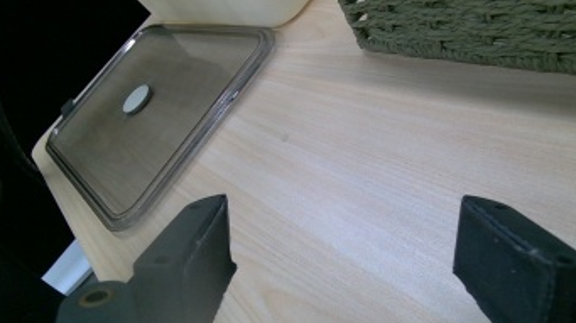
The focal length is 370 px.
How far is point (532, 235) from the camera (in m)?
0.07
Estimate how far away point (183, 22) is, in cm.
42.2
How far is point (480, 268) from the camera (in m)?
0.09
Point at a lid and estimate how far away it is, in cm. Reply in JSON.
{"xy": [137, 124], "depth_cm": 34.8}
